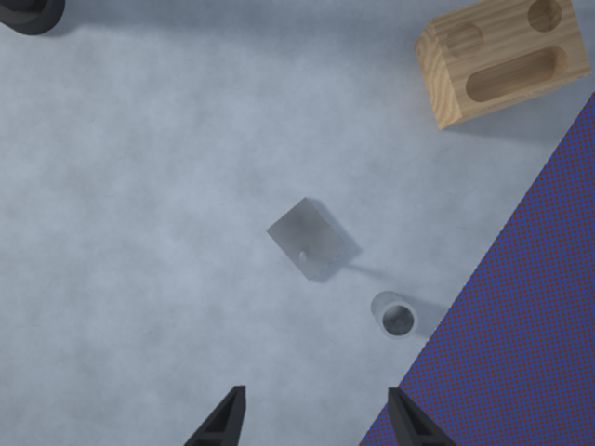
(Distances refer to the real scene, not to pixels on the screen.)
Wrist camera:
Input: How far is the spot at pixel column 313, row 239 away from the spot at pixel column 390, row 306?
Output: roughly 12 cm
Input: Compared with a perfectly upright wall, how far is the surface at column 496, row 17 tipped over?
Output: roughly 90 deg
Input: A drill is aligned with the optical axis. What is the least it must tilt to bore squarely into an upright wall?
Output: roughly 86 deg
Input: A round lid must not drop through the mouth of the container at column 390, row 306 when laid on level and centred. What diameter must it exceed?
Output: roughly 4 cm
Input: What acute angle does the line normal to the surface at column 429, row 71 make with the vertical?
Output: roughly 90 deg
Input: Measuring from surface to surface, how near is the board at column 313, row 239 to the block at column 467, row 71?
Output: roughly 18 cm
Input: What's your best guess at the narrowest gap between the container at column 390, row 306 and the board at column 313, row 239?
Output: roughly 7 cm
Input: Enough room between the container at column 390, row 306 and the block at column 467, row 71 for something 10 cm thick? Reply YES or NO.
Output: YES
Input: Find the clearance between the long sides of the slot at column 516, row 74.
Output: roughly 3 cm
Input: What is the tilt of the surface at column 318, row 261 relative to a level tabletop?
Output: roughly 0 deg
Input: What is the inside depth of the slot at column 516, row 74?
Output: roughly 2 cm
